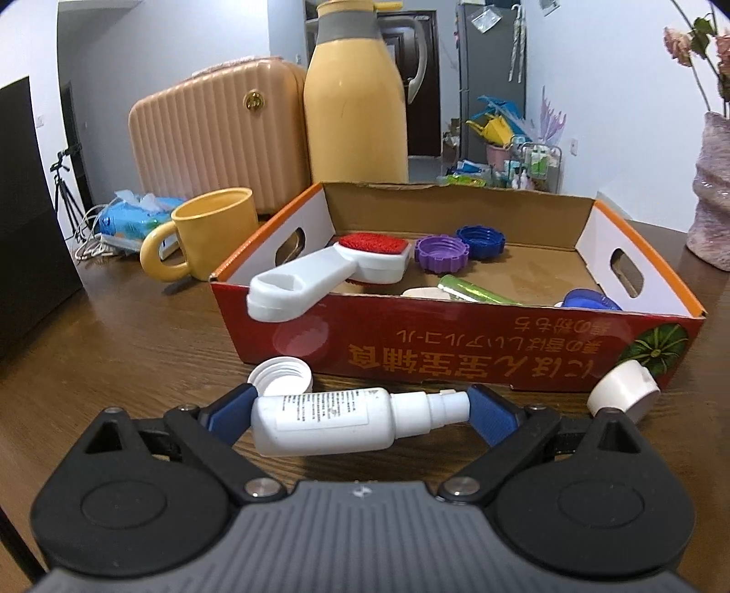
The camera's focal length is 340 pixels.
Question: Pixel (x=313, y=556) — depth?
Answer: 0.04 m.

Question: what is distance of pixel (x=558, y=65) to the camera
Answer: 1.40 m.

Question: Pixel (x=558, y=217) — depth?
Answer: 0.33 m.

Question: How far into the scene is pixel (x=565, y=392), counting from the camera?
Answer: 0.19 m.

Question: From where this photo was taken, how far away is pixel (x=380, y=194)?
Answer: 0.37 m.

